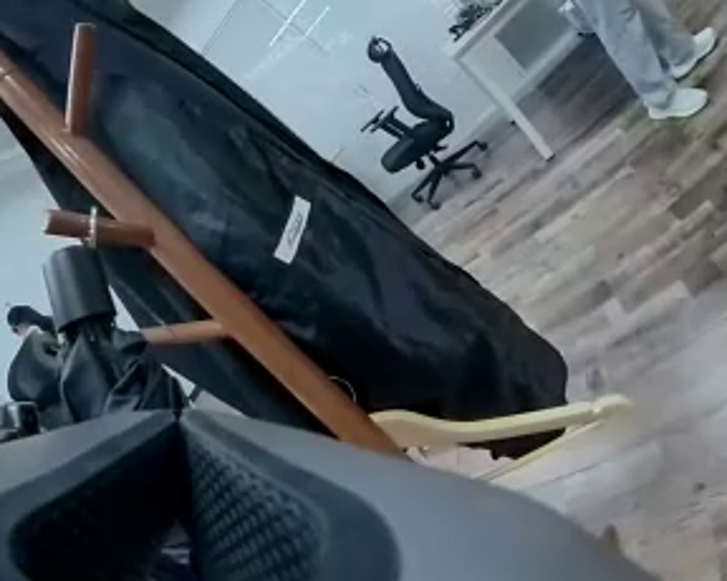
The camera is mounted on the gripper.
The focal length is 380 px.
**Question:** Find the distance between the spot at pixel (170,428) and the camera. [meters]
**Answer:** It's 0.093 m away.

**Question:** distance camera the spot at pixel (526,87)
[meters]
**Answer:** That's 3.089 m.

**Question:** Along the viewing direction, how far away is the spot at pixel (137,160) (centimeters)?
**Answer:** I'd say 25.6 cm.

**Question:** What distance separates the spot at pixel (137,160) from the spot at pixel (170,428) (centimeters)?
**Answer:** That's roughly 25.2 cm.

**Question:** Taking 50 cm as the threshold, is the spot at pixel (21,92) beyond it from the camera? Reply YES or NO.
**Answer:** NO

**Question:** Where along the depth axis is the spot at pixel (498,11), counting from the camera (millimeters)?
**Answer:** Its depth is about 1815 mm.

